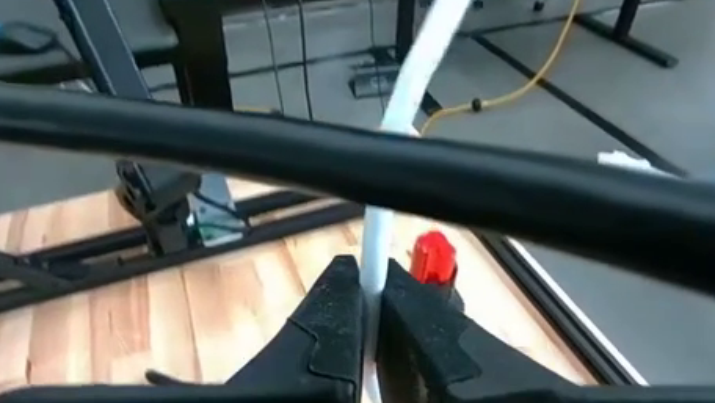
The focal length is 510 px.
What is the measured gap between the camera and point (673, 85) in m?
2.583

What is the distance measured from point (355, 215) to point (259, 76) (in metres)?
2.164

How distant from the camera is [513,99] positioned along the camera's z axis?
8.159 ft

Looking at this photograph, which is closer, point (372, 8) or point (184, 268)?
point (184, 268)

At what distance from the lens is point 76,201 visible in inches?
27.23

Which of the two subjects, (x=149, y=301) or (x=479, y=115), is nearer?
(x=149, y=301)

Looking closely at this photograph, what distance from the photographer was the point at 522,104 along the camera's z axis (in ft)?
8.036

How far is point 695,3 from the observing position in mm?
3402

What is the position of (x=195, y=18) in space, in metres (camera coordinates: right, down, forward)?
(-0.270, -0.305, 0.813)

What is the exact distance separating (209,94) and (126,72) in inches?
17.32

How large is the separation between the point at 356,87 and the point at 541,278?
210.1 cm

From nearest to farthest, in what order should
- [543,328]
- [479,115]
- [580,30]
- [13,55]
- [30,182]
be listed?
[543,328]
[13,55]
[30,182]
[479,115]
[580,30]

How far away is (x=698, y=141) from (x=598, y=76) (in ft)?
2.057

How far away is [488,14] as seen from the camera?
331.1 centimetres

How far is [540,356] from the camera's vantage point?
1.712ft

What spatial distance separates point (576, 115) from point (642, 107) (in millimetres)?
330

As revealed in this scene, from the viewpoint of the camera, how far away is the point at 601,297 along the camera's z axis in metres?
1.633

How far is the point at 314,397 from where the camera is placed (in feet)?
0.113

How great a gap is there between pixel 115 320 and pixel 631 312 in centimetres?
151.9

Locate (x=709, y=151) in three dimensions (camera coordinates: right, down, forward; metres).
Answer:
(1.426, -0.206, 2.158)

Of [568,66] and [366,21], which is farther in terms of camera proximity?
[366,21]

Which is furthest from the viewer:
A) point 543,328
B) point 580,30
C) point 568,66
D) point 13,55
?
point 580,30

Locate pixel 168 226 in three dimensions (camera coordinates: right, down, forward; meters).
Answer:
(-0.220, 0.029, 0.574)
